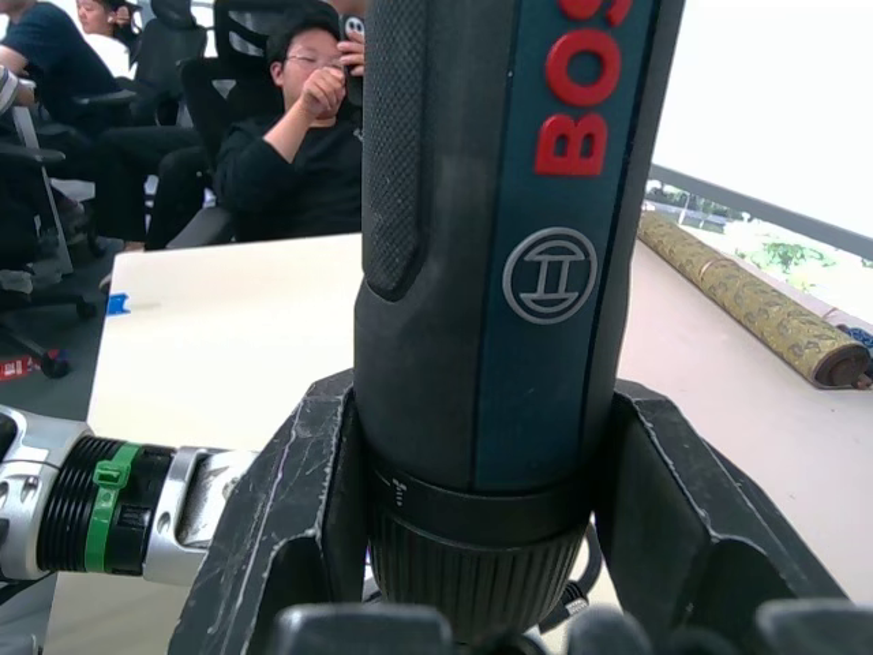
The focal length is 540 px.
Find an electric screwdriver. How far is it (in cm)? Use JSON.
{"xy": [510, 133], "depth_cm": 5.6}
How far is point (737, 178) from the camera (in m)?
0.871
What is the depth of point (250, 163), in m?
1.003
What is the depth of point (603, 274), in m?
0.064
